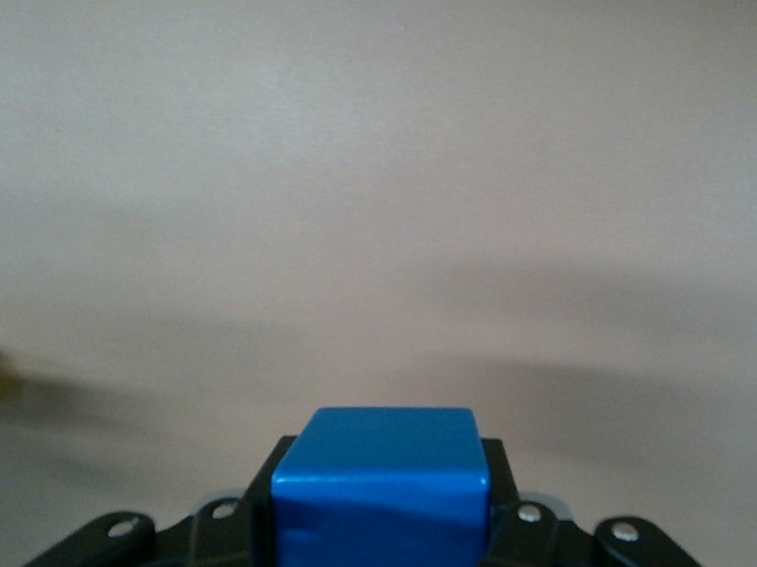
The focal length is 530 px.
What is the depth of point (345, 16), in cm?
29.8
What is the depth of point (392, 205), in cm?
31.3
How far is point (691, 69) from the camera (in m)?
0.29
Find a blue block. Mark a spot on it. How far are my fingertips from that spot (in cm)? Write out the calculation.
Where the fingertips would meet: pixel (394, 467), depth ≈ 16.4 cm
Blue block: pixel (377, 513), depth ≈ 12.0 cm
Ahead = object depth - fingertip depth = 12.0 - 16.4 = -4.4 cm
Right of the fingertips ≈ -0.1 cm
Down from the fingertips ≈ -0.5 cm
Straight-line distance = √(ahead² + right² + down²) = √((-4.4)² + (-0.1)² + (-0.5)²) = 4.4 cm
